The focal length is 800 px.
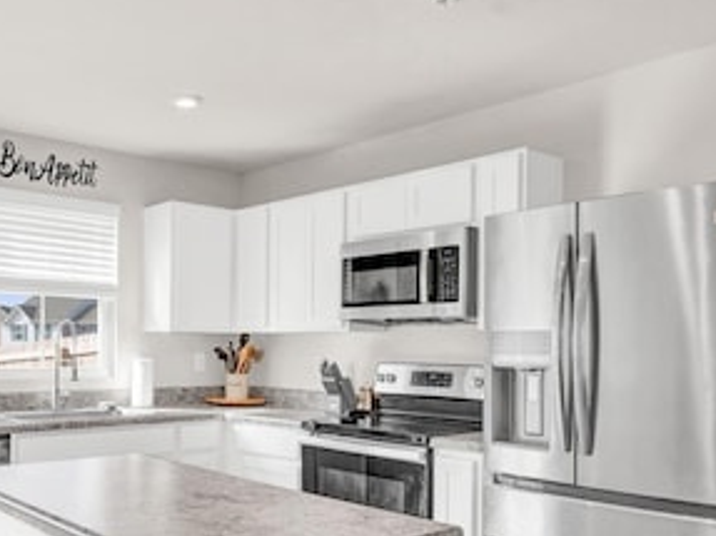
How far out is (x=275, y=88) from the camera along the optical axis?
3.71m

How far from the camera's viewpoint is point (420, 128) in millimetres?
4447

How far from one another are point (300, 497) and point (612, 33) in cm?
223

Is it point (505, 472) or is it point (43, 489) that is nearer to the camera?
point (43, 489)

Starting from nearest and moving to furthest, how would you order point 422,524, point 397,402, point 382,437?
point 422,524, point 382,437, point 397,402

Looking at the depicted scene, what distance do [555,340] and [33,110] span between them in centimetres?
268

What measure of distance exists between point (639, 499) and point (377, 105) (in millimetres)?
2194

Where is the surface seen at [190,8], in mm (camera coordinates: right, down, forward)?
(-591, -897, 2809)

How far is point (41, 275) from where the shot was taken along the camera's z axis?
169 inches

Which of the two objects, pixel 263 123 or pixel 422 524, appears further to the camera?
pixel 263 123

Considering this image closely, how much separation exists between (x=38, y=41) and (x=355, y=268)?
1855 mm

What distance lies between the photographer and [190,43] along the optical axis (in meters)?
3.13

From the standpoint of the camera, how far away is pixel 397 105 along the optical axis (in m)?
4.06

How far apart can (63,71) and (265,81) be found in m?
0.87

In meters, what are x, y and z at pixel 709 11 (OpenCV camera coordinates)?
(1.17, -0.87, 3.09)

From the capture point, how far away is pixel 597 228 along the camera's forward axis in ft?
9.34

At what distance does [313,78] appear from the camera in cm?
359

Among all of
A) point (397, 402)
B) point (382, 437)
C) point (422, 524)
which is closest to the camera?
point (422, 524)

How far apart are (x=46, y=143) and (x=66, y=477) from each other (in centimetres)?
287

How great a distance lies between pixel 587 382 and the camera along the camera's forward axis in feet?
9.17

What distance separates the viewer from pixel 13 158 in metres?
4.19

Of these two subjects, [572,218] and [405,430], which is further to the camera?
[405,430]

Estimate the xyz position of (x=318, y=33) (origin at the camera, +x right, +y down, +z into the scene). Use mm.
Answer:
(-168, -870, 3100)
